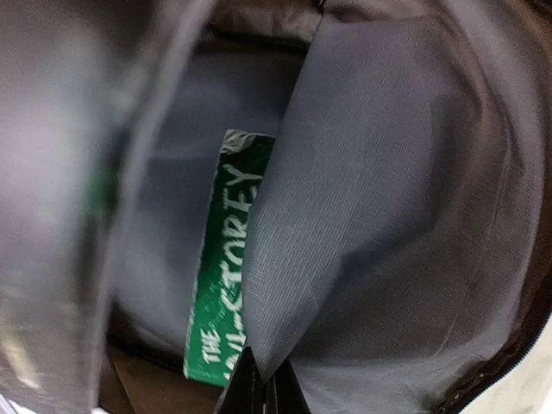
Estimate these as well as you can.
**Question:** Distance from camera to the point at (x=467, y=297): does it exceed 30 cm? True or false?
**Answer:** false

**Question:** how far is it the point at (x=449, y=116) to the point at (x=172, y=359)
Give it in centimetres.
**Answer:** approximately 20.4 cm

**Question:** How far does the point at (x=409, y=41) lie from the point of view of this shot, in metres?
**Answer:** approximately 0.109 m

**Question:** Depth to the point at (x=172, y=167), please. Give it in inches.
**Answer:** approximately 5.4 in

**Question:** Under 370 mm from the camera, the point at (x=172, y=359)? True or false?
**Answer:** true

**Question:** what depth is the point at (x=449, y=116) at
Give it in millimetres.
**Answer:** approximately 113 mm

